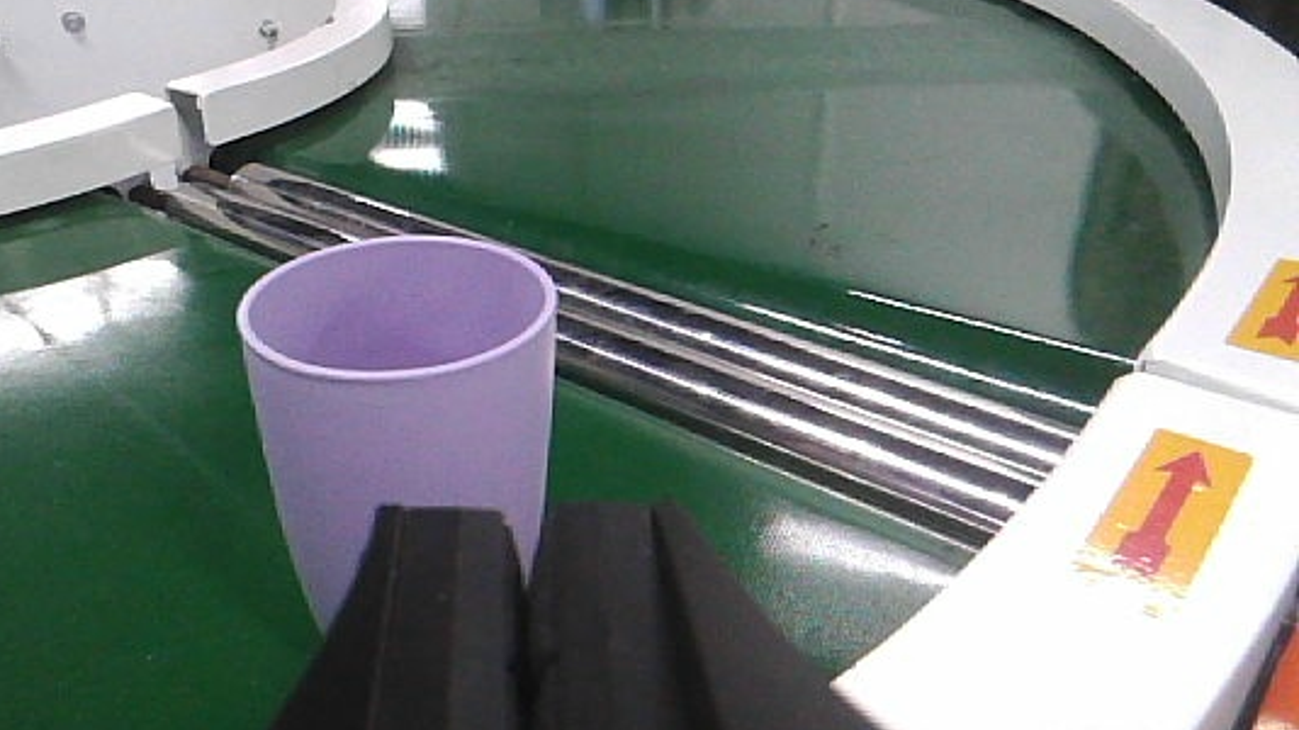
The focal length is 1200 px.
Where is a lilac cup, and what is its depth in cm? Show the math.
Pixel: (395, 412)
Edges: (263, 454), (552, 387)
Apparent span = √((552 - 263)² + (454 - 387)²) = 297 px
True span ≈ 7.0 cm
Depth = focal length · true span / apparent span = 1200 · 7.0 / 297 = 28.3 cm
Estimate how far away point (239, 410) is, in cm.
43.7
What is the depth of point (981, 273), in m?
0.512
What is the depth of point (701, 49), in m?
0.853
